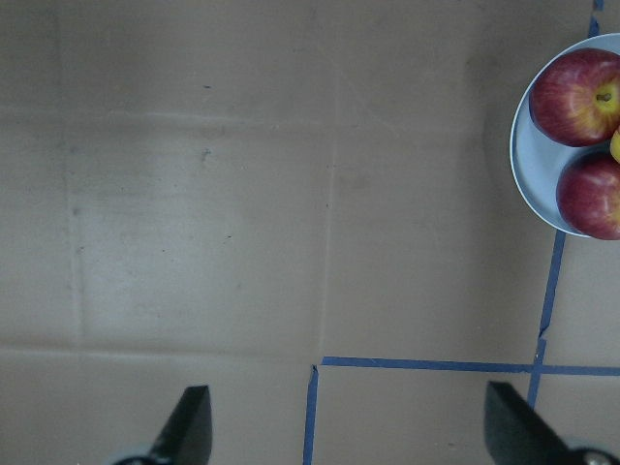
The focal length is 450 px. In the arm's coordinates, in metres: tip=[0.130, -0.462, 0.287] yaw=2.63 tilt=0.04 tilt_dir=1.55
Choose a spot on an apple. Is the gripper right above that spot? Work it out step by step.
Apple: at (575, 92)
Where the gripper would land: (320, 250)
Gap right in the picture ≈ 0.201 m
Gap up in the picture ≈ 0.136 m
Picture right, in the arm's axes = (cos(yaw), sin(yaw)) = (cos(2.63), sin(2.63)) = (-0.872, 0.490)
Picture up, in the arm's axes = (-sin(yaw), cos(yaw)) = (-0.490, -0.872)
Move = gap right × picture right + gap up × picture up = 0.201 × (-0.872, 0.490) + 0.136 × (-0.490, -0.872) = (-0.242, -0.020) m
New position = tip + move = (0.130, -0.462) + (-0.242, -0.020) = (-0.112, -0.482) m
Distance to move = √((-0.242)² + (-0.020)²) = 0.243 m
Lined up (within 0.02 m)? 0.243 ≥ 0.02, so no
